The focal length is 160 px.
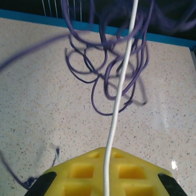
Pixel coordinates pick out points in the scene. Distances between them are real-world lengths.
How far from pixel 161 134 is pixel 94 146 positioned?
0.397ft

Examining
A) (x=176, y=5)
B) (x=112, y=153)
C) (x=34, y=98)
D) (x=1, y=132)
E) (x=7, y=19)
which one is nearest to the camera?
(x=112, y=153)

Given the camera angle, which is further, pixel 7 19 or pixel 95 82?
pixel 7 19

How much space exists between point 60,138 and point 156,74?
252mm

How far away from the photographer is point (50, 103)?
11.92 inches

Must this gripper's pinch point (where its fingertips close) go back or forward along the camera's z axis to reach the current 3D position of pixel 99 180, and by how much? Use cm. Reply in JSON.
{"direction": "back", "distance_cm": 3.4}

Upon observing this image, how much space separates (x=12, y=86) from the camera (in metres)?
0.321

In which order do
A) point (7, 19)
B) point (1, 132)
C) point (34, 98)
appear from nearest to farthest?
1. point (1, 132)
2. point (34, 98)
3. point (7, 19)

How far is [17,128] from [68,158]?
0.103 metres

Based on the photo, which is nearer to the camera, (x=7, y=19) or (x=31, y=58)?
(x=31, y=58)

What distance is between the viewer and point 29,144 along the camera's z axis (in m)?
0.258

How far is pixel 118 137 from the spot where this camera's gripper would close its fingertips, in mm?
184

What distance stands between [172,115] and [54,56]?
290 mm

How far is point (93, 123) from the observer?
11.21 inches

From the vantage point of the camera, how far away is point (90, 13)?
1.508 feet

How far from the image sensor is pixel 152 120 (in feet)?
0.967

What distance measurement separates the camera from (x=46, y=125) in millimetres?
278

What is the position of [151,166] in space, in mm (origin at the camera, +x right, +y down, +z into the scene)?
(23, 30, 68)

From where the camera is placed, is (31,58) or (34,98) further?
(31,58)

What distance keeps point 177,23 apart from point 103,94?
0.319 m

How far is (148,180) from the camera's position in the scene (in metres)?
0.058

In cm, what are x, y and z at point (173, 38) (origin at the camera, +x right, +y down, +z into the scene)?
(22.8, -17.9, 46.6)

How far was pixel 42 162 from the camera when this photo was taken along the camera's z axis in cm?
24.4

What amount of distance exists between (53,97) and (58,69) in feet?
0.245

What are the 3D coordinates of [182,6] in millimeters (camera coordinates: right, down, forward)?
(220, -239, 402)

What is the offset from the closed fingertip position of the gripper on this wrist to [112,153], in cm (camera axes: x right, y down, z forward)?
(0.2, -0.6, -1.2)

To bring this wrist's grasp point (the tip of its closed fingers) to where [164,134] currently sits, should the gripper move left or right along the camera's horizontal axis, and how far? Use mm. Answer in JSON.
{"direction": "right", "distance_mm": 115}
